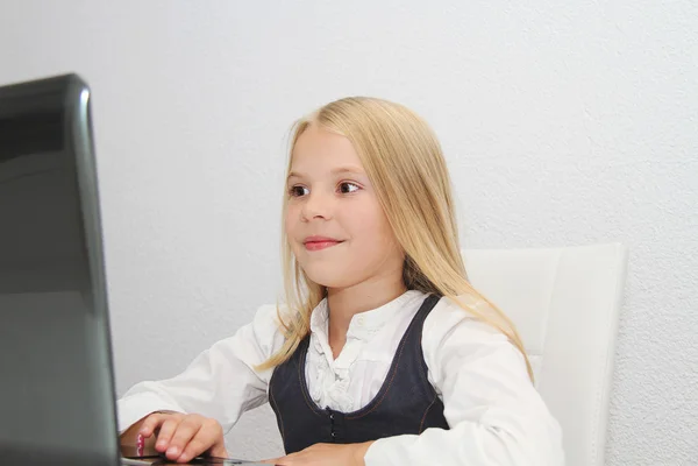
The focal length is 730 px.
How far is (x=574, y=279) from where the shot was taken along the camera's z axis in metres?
0.87

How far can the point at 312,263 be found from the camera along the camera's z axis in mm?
865

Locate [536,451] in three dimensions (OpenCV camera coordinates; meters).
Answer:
(0.17, 0.19, 0.65)

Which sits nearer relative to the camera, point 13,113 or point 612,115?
point 13,113

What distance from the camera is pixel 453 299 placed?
0.84m

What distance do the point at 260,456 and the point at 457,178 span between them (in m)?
0.75

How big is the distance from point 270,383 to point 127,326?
969 millimetres

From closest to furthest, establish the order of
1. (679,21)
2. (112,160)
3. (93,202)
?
(93,202) < (679,21) < (112,160)

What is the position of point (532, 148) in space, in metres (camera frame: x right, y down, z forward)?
(0.32, -0.15, 1.28)

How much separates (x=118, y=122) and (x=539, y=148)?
1.06 metres

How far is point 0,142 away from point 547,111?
3.52 ft

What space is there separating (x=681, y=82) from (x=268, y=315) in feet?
2.45

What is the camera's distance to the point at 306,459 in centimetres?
67

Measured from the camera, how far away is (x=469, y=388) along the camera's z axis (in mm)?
718

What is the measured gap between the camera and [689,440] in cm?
117

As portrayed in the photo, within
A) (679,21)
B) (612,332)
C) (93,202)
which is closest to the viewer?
(93,202)

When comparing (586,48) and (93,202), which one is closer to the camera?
(93,202)

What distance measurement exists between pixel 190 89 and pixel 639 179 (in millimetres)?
1019

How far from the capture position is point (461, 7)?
4.47ft

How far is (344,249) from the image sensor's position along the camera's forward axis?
0.86 metres

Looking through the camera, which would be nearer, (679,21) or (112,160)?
(679,21)

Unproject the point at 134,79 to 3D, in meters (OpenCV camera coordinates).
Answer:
(-0.53, -0.37, 1.80)

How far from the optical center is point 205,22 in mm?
1681
